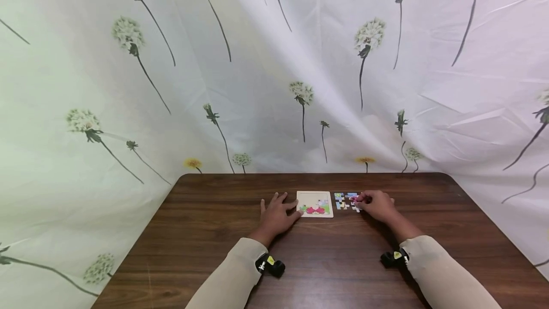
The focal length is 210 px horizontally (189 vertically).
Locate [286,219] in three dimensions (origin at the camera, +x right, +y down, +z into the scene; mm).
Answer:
(6, 193, 553)

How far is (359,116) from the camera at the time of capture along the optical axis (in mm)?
607

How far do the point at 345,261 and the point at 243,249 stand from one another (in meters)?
0.25

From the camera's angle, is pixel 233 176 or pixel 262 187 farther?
pixel 233 176

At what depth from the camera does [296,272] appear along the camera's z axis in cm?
48.6

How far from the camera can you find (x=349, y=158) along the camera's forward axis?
721 millimetres

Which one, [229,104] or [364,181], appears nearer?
[229,104]

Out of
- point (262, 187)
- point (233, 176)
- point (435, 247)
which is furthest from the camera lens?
point (233, 176)

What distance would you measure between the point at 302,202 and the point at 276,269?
0.765 ft

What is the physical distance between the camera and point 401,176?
74.1 cm

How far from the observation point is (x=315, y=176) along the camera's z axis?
2.538 feet

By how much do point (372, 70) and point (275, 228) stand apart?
502mm

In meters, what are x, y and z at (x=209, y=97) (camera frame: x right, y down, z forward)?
(-0.212, -0.180, 0.580)

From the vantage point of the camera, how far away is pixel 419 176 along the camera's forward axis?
2.424 ft

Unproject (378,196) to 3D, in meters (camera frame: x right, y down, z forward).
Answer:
(0.260, 0.130, 0.571)

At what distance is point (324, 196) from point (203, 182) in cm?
44.5

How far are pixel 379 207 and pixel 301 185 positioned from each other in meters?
0.27

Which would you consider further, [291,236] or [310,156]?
[310,156]

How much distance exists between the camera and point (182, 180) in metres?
0.79

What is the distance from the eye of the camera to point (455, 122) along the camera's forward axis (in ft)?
1.75

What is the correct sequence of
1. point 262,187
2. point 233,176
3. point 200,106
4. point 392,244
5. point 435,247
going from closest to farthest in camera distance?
1. point 435,247
2. point 392,244
3. point 200,106
4. point 262,187
5. point 233,176

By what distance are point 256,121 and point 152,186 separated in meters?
0.38

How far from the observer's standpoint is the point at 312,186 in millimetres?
712
